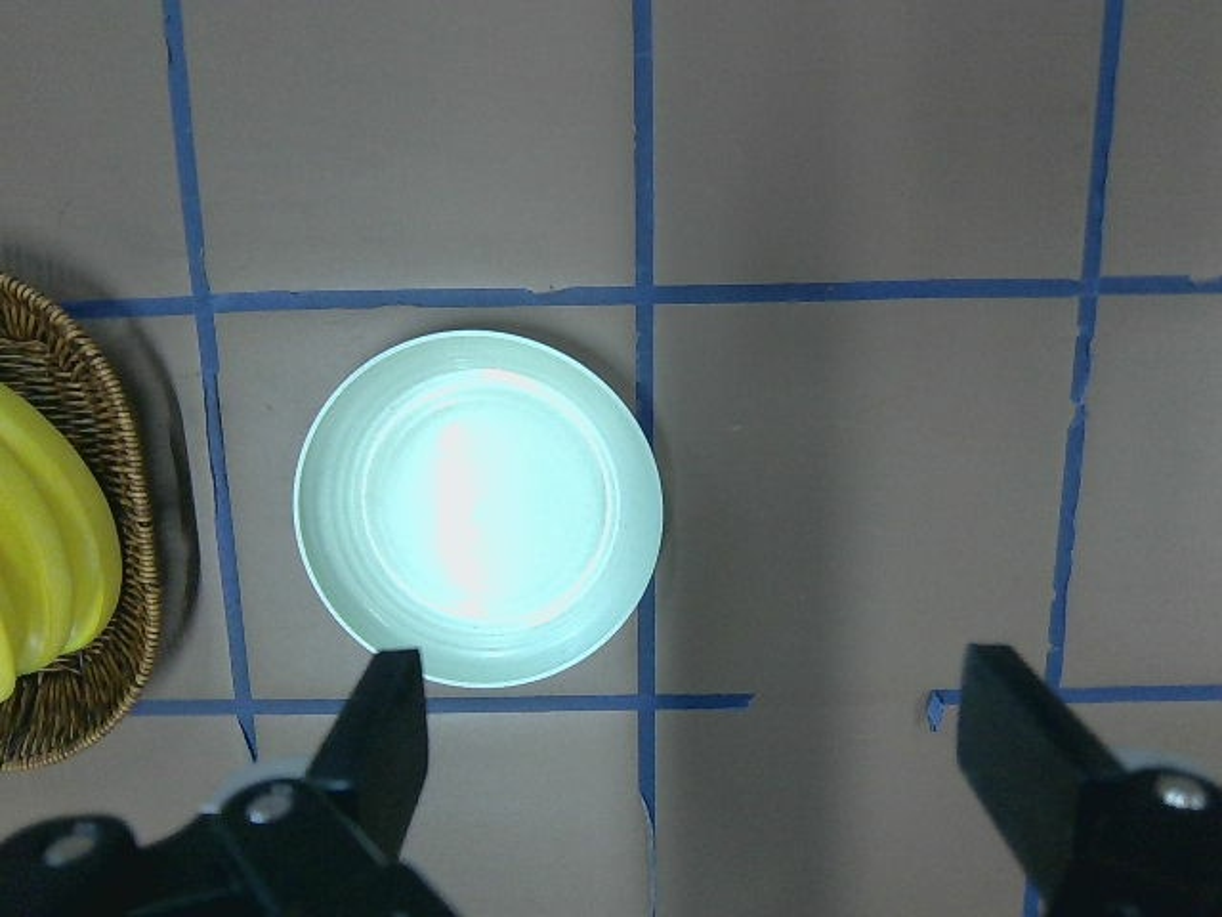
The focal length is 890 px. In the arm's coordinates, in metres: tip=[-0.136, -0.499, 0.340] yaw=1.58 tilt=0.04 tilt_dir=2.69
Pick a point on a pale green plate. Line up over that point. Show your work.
Pale green plate: at (478, 488)
Going straight down, the gripper lands at: (651, 421)
Offset right in the picture ≈ -0.095 m
Offset up in the picture ≈ -0.035 m
Picture right, in the arm's axes = (cos(yaw), sin(yaw)) = (cos(1.58), sin(1.58)) = (-0.009, 1.000)
Picture up, in the arm's axes = (-sin(yaw), cos(yaw)) = (-1.000, -0.009)
Move = offset right * picture right + offset up * picture up = -0.095 * (-0.009, 1.000) + (-0.035) * (-1.000, -0.009) = (0.036, -0.095) m
Target = tip + move = (-0.136, -0.499) + (0.036, -0.095) = (-0.100, -0.594) m
Distance to move = sqrt(0.036^2 + (-0.095)^2) = 0.102 m
Lined up before the move (within 0.02 m)? 0.102 >= 0.02, so no
